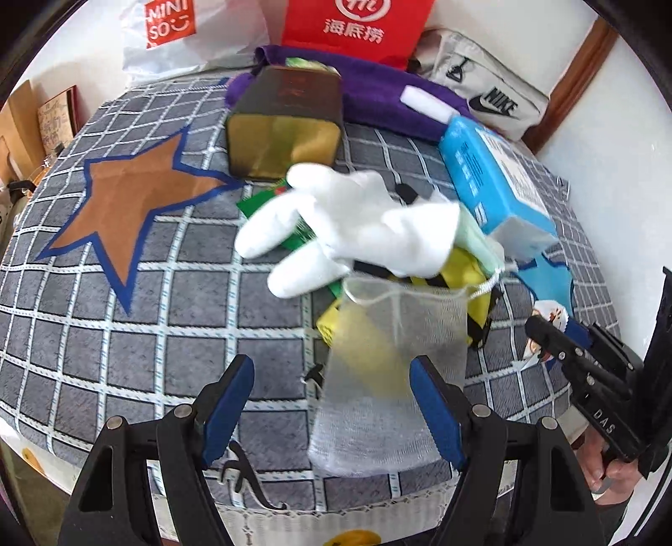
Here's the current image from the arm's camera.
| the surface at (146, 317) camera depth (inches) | 4.8 |
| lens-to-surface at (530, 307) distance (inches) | 7.6 |
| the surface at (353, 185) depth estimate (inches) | 5.3 |
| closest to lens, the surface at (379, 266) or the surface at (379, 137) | surface at (379, 266) |
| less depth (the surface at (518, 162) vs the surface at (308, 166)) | surface at (308, 166) |
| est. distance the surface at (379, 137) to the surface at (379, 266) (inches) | 7.6 |
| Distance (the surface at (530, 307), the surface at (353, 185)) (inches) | 8.0 |
